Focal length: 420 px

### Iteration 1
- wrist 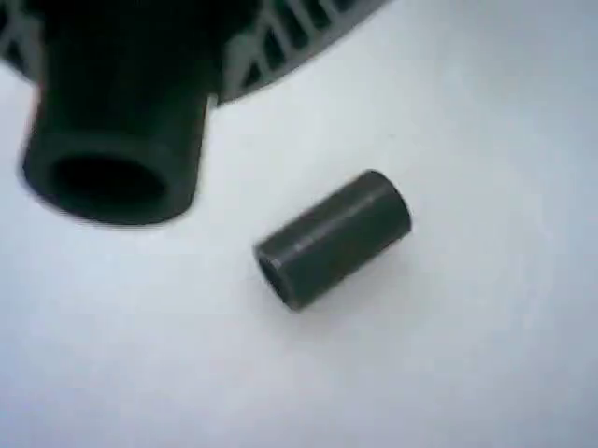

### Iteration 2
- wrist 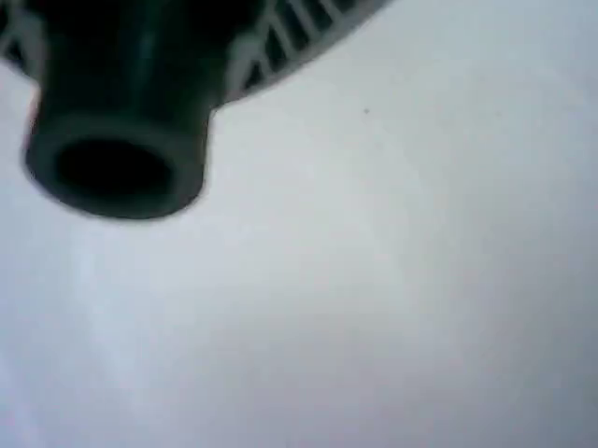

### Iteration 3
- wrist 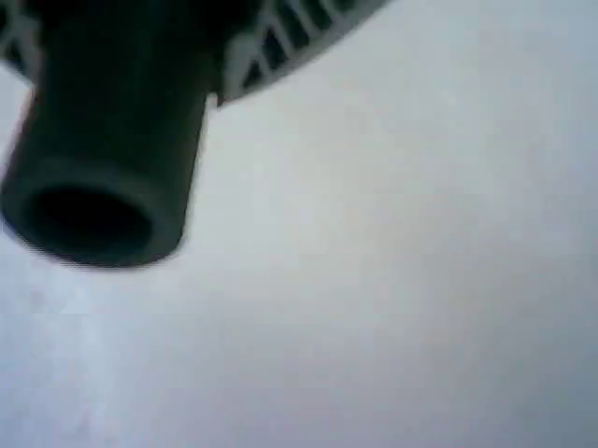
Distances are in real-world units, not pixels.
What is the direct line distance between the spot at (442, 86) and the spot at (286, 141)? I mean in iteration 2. 6.7 cm
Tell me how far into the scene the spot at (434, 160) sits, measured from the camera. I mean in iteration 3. 18.0 cm
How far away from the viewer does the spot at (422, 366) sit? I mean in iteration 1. 26.6 cm
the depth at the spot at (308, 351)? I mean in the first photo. 26.0 cm
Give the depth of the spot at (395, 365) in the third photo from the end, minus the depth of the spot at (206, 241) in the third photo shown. 6.7 cm
